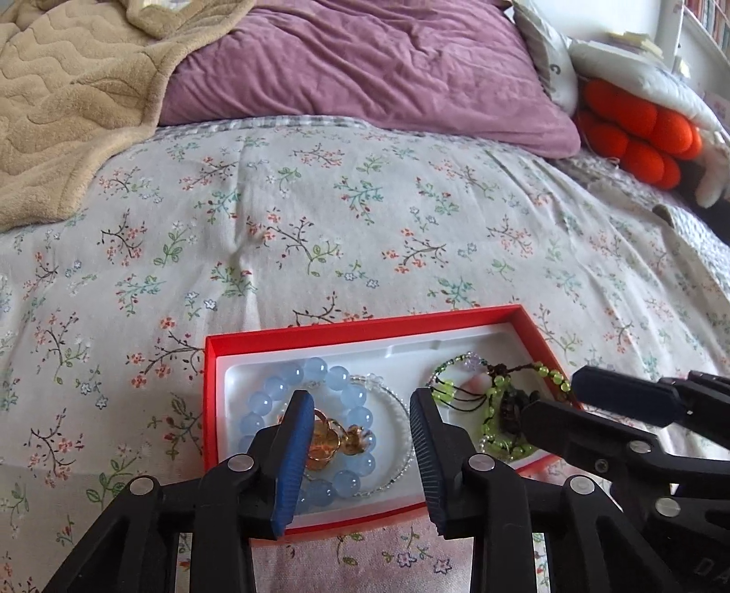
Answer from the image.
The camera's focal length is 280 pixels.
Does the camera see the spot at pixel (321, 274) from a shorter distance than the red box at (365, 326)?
No.
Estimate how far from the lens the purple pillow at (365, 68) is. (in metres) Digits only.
0.453
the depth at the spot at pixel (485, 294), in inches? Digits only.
10.5
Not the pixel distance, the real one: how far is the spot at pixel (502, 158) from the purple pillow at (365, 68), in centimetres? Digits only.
27.0
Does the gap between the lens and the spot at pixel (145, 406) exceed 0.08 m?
Yes.
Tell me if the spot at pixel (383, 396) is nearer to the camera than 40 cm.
Yes.
